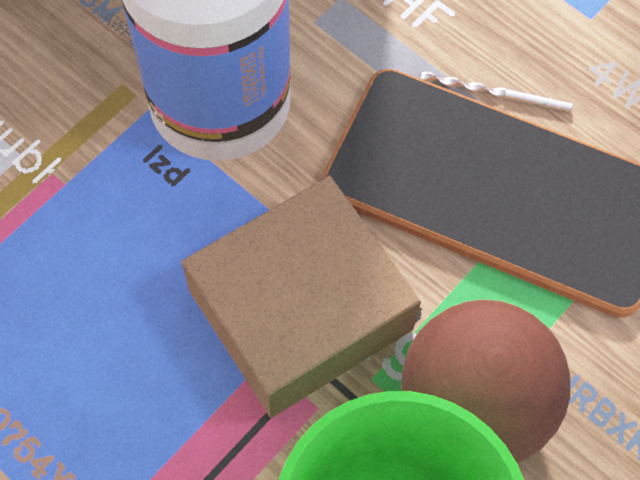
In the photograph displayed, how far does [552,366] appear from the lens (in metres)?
0.396

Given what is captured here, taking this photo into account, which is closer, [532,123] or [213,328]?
[213,328]

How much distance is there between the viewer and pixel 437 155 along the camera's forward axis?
48.0 centimetres

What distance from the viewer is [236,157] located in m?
0.487

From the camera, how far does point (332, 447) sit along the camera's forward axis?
38.4cm

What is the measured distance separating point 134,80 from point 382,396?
0.219 meters

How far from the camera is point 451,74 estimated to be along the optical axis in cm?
50.6

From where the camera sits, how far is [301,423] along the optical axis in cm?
44.2

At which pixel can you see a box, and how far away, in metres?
[301,295], 0.426 metres

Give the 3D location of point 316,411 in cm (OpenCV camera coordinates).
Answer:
(-0.1, 6.8, 44.4)

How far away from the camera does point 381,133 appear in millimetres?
484

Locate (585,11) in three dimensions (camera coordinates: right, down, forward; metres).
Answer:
(0.123, -0.106, 0.521)

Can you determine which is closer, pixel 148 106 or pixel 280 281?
pixel 280 281

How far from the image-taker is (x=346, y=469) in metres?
0.431

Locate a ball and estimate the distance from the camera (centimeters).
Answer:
(494, 371), 38.7 centimeters

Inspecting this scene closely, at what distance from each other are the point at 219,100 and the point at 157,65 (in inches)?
1.12

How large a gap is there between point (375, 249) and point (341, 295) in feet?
0.076

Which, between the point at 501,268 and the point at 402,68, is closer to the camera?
the point at 501,268

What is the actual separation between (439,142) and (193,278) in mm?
127
